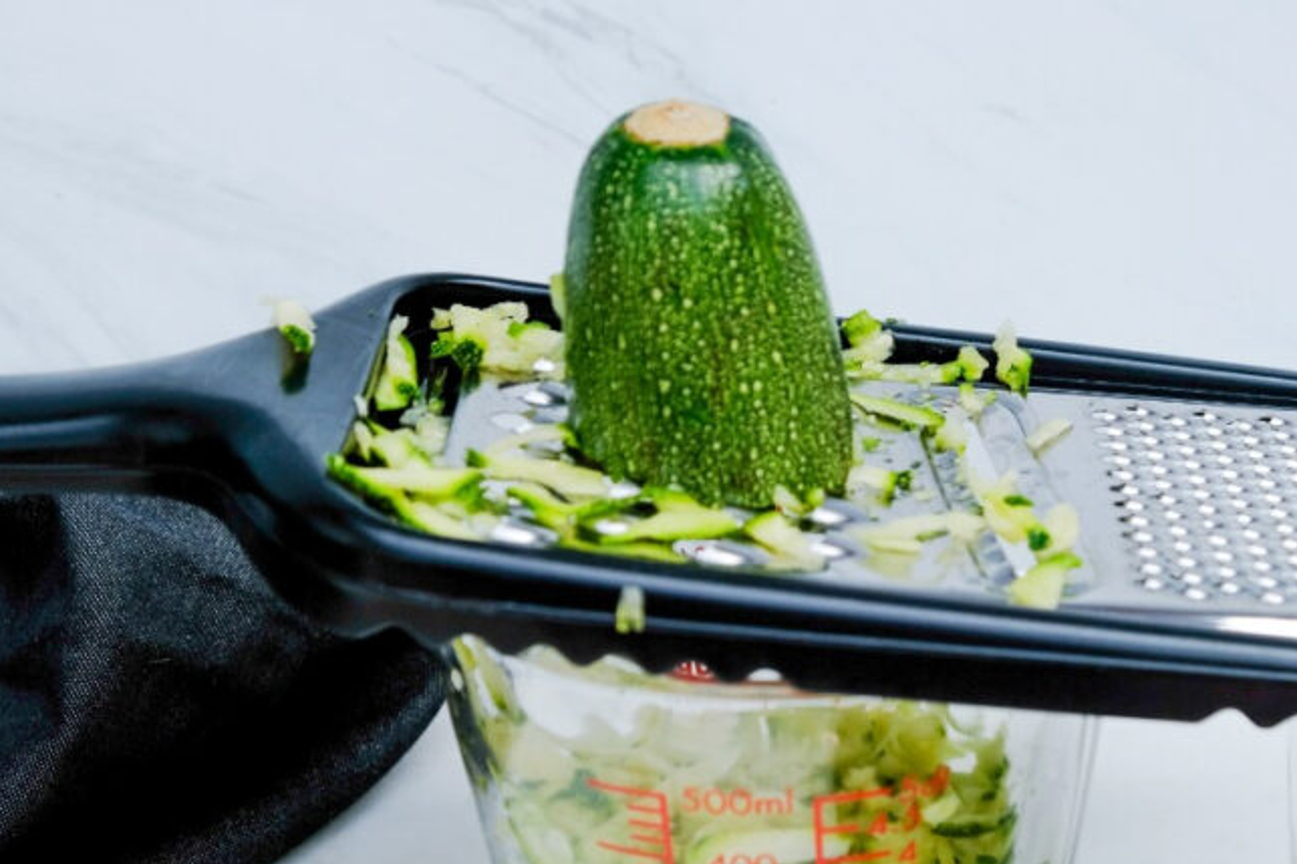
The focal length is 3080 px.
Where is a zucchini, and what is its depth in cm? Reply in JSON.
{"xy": [701, 317], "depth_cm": 49.7}
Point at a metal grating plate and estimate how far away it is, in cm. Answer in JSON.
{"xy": [1157, 514], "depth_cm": 51.4}
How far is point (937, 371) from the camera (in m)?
0.561
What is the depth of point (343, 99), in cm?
68.5
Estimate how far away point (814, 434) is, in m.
0.511
